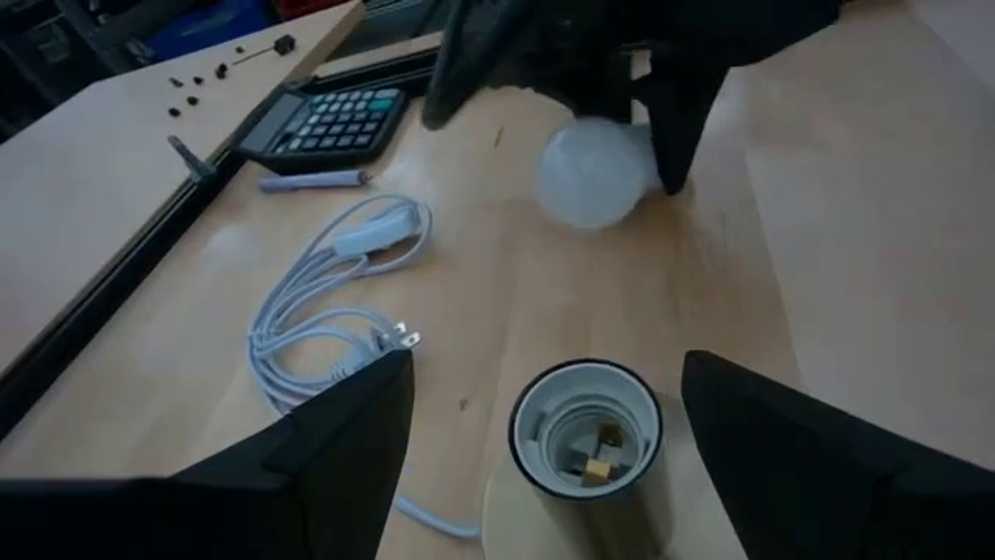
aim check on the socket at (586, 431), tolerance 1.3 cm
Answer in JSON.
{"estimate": false}
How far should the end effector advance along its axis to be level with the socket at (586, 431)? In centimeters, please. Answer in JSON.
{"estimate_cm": 1.3}
